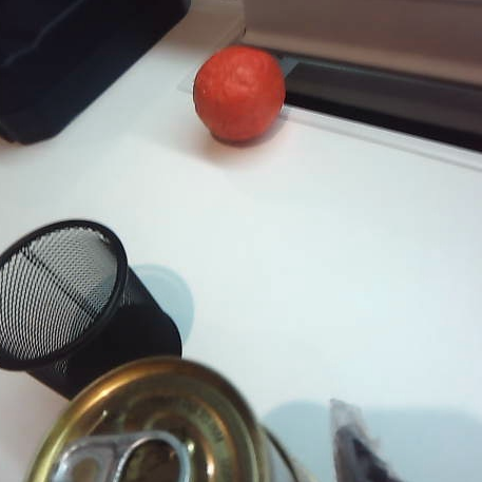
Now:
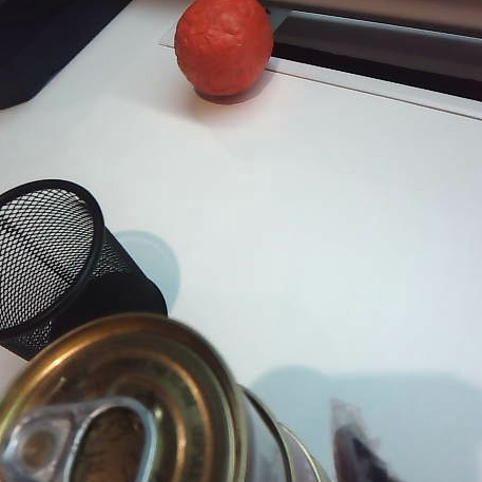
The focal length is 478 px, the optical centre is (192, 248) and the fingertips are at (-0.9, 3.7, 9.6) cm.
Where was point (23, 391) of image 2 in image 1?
[70, 423]
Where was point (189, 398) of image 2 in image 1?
[217, 434]
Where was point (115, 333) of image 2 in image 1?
[151, 374]
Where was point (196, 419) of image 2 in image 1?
[224, 453]
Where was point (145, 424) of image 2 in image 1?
[179, 455]
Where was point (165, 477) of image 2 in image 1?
out of view
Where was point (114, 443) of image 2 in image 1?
[152, 471]
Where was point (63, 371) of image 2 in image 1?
[105, 406]
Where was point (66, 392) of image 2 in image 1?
[108, 425]
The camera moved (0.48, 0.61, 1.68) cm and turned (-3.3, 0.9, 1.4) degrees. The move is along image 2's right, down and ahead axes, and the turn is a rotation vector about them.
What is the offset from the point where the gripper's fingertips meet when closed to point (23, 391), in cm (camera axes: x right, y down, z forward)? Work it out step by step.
Match in image 1: (70, 423)
Lens distortion: small
With the camera's turn undone = (70, 423) rotated by (3.3, -0.9, -1.4) degrees = (68, 396)
Parallax in x = 68 - 23 = 45 px
Pixels from centre = 68 - 192 = -124 px
Depth = (focal length * move right - pixels from centre * move ahead) / parallax = (478 * 0.48 - (-124) * 1.68) / 45 = (229.44 - (-208.32)) / 45 = 437.76 / 45 = 9.7 cm
Right of the camera = (x - centre x) * depth / focal length = (23 - 192) * 9.7 / 478 = -3.4 cm
Down from the camera = (y - centre y) * depth / focal length = (391 - 248) * 9.7 / 478 = 2.9 cm
Offset = (right, down, depth) - fingertips = (-3.4, 2.9, 9.7) - (-0.9, 3.7, 9.6) = (-2.5, -0.8, 0.1) cm
Would closing now pinch that exact spot? maybe
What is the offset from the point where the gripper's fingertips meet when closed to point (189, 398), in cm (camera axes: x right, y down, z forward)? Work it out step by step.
Match in image 1: (217, 434)
Lens distortion: small
With the camera's turn undone = (217, 434) rotated by (3.3, -0.9, -1.4) degrees = (213, 402)
Parallax in x = 213 - 189 = 24 px
Pixels from centre = 213 - 192 = 21 px
Depth = (focal length * move right - pixels from centre * move ahead) / parallax = (478 * 0.48 - 21 * 1.68) / 24 = (229.44 - 35.28) / 24 = 194.16 / 24 = 8.1 cm
Right of the camera = (x - centre x) * depth / focal length = (189 - 192) * 8.1 / 478 = -0.1 cm
Down from the camera = (y - centre y) * depth / focal length = (398 - 248) * 8.1 / 478 = 2.5 cm
Offset = (right, down, depth) - fingertips = (-0.1, 2.5, 8.1) - (-0.9, 3.7, 9.6) = (0.8, -1.2, -1.5) cm
Would closing now pinch that exact spot? no
